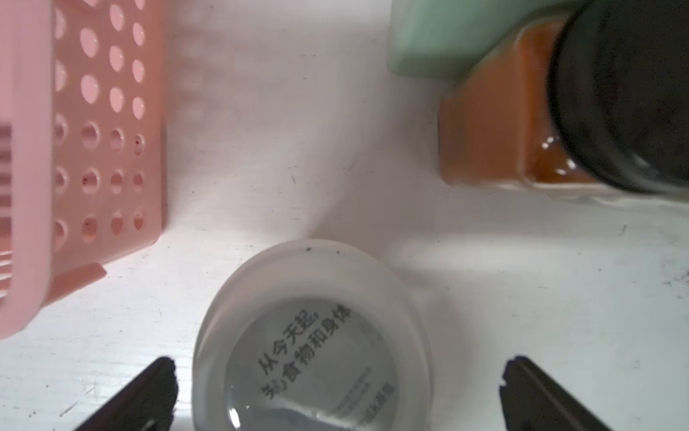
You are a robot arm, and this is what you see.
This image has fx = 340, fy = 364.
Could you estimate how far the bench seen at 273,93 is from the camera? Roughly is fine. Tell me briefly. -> Around 16 cm.
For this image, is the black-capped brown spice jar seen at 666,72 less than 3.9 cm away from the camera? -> No
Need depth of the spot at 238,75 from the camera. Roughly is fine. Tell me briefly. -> 16 cm from the camera.
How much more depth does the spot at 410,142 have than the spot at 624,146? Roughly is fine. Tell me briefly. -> Estimated 10 cm.
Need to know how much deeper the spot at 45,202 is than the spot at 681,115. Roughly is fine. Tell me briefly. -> The spot at 45,202 sits 2 cm further back.
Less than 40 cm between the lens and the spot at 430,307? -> Yes
